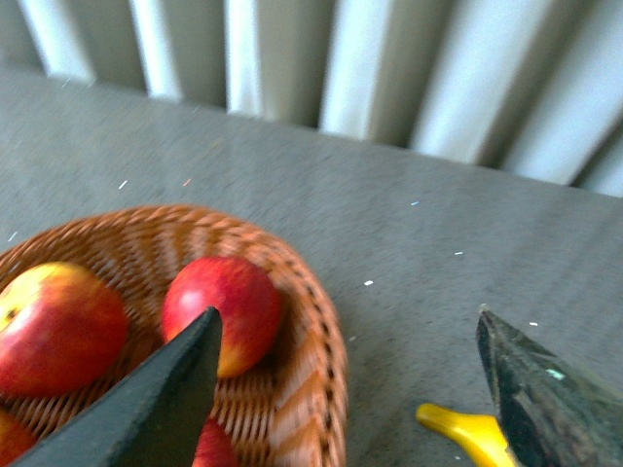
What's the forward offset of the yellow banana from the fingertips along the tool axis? 8.4 cm
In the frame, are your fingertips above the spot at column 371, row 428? yes
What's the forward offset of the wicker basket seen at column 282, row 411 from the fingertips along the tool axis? 7.3 cm
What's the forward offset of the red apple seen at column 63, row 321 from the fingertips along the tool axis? 7.6 cm
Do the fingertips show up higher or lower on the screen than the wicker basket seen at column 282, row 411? higher
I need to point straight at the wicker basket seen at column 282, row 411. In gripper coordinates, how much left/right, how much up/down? 2.6 cm left, 13.8 cm down
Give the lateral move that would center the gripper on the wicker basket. 2.6 cm left
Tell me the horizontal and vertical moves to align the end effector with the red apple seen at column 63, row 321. 13.9 cm left, 6.9 cm down
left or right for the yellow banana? right
